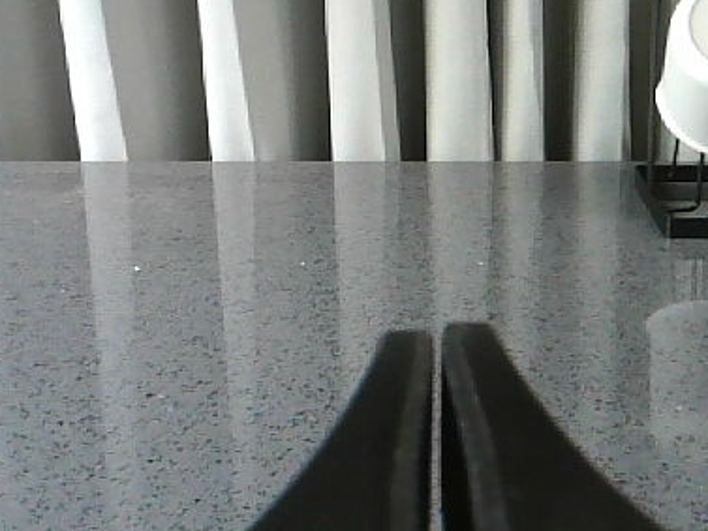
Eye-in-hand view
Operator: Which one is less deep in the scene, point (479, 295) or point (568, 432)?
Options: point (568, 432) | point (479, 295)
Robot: point (568, 432)
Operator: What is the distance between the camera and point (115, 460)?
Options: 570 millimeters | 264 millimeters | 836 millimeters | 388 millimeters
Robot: 388 millimeters
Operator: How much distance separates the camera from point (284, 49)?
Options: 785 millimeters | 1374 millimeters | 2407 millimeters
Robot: 785 millimeters
